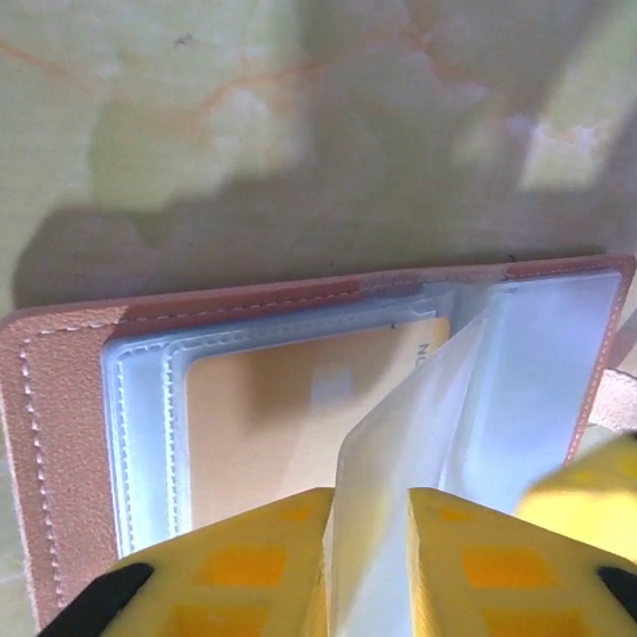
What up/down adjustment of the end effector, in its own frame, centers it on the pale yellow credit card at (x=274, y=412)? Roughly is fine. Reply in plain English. You need 1 cm up.
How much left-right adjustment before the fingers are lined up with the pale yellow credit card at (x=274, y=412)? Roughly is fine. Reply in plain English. It's 2 cm left.
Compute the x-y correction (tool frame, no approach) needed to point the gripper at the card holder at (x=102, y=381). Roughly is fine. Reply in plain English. Shift it 4 cm left and 3 cm up.
